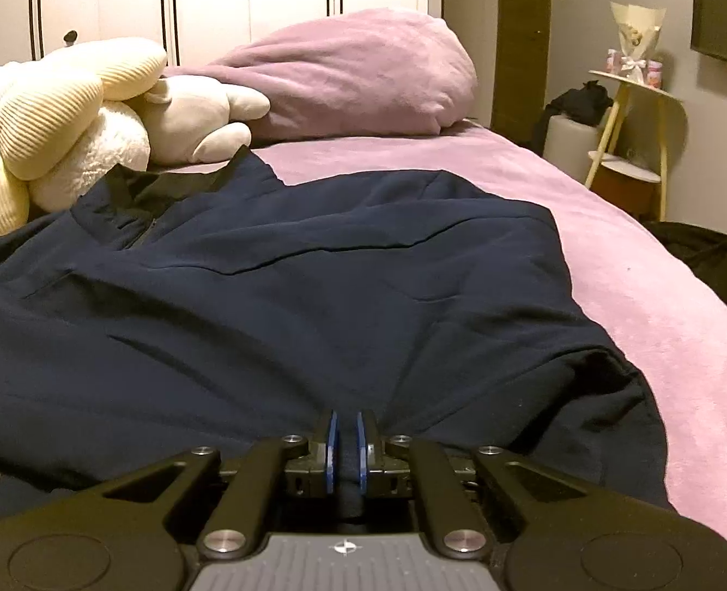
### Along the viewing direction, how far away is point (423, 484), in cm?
7.2 cm

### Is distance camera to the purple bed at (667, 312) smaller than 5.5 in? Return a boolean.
false

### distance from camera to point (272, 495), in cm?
6.9 cm

